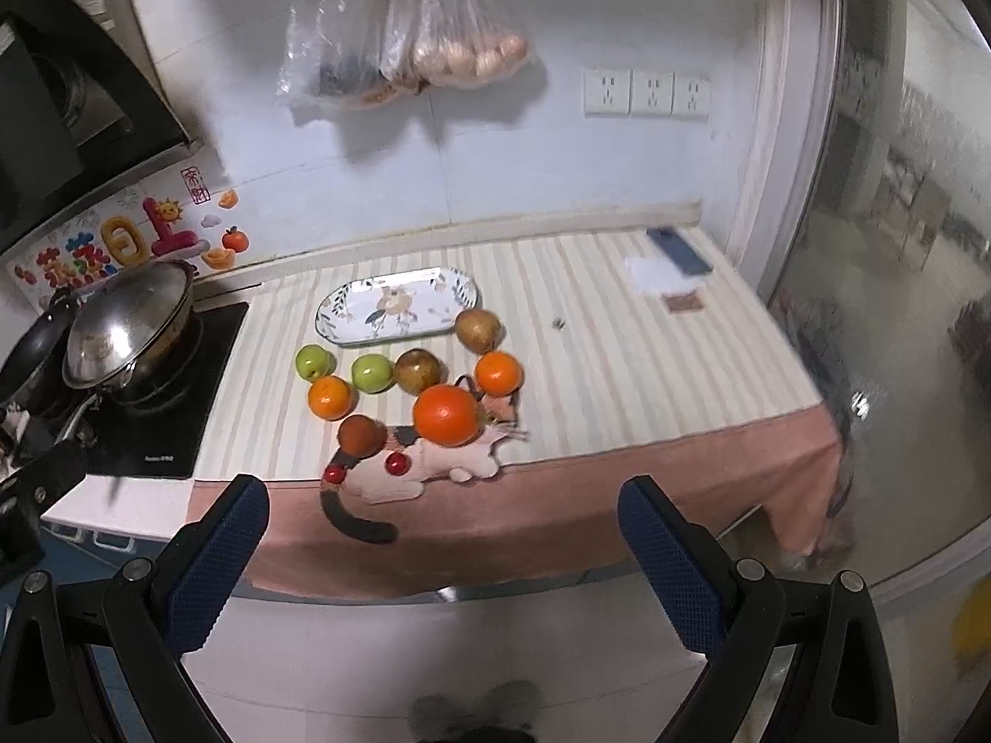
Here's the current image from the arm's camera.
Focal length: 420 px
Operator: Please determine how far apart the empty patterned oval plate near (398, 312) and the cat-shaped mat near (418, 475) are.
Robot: Estimated: 29.7cm.
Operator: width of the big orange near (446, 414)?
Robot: About 8.0cm across.
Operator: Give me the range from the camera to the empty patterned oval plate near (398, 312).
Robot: Maybe 70.4cm.
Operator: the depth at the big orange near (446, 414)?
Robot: The depth is 49.5cm.
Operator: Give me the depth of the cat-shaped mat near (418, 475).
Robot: Close to 51.1cm.
